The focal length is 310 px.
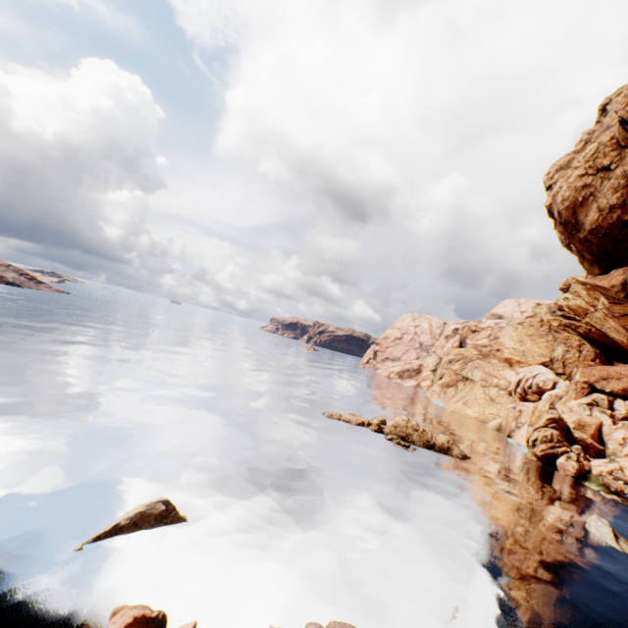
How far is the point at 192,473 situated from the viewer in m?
19.2

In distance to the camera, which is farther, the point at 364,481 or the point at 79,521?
the point at 364,481

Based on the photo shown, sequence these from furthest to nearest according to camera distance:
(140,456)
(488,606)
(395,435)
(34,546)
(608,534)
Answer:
(395,435)
(608,534)
(140,456)
(488,606)
(34,546)

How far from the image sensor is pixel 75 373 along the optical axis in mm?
32375

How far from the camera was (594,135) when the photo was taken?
25.7m

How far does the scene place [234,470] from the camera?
2077 centimetres

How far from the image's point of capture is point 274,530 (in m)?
15.8

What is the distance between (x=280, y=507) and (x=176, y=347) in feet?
169

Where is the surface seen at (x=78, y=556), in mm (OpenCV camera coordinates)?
(-8794, 9088, 11750)

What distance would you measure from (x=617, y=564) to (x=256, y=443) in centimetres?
2615

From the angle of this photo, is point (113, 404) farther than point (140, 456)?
Yes

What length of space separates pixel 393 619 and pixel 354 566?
8.62ft

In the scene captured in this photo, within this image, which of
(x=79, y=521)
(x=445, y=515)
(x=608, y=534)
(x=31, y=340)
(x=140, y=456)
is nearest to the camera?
(x=79, y=521)

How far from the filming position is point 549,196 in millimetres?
25922

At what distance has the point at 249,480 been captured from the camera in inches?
789

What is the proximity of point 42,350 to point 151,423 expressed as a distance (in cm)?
2389

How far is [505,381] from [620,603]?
201 feet

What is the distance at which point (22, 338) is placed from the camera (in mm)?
41188

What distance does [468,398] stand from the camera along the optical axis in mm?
69125

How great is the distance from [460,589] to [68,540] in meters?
17.4

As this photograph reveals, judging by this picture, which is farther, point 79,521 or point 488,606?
point 488,606

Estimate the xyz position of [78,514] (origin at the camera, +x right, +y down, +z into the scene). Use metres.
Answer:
(-10.31, 8.80, 13.77)

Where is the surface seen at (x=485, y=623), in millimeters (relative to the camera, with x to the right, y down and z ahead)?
(7255, 13118, 13305)
